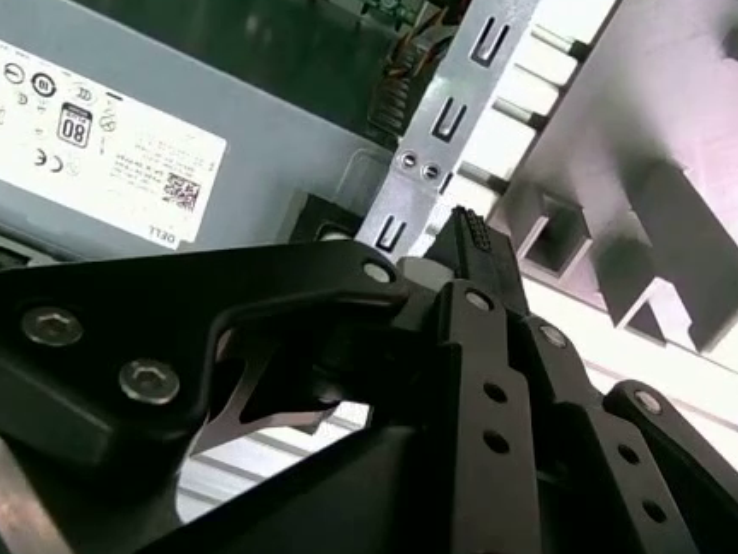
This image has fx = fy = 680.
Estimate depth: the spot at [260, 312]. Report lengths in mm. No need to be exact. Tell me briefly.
Around 98 mm.
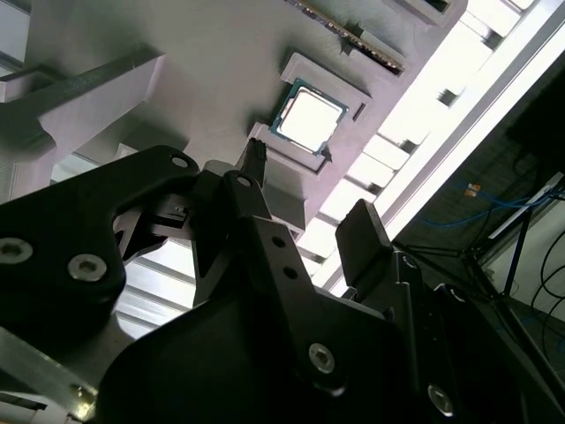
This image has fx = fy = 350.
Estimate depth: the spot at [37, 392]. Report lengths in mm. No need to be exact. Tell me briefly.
Around 60 mm.
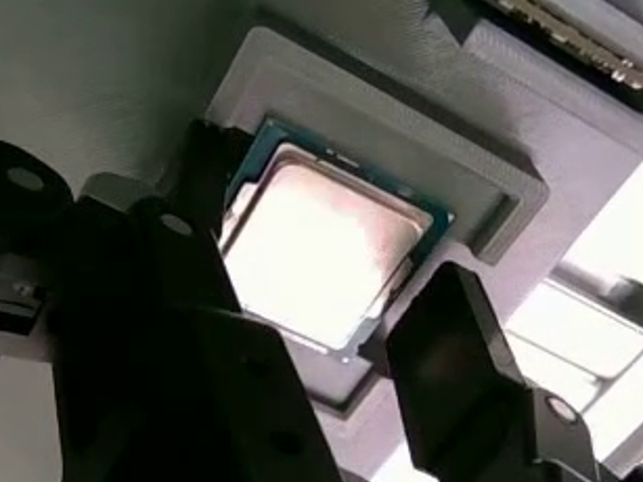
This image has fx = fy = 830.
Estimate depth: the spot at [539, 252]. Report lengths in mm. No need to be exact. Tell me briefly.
Around 164 mm.
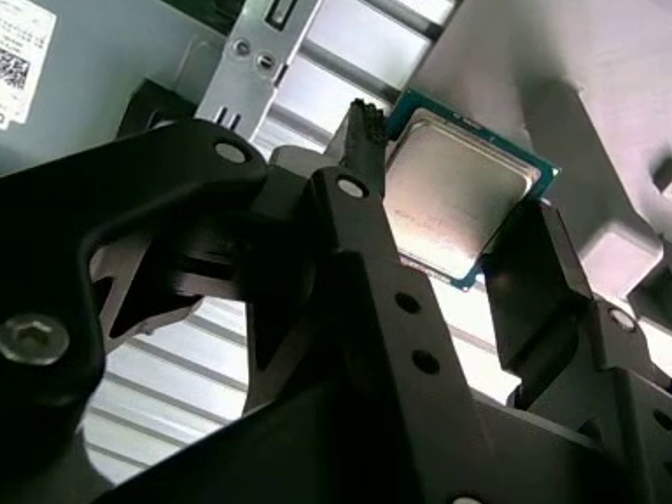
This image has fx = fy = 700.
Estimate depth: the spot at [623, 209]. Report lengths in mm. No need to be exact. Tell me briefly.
Around 238 mm.
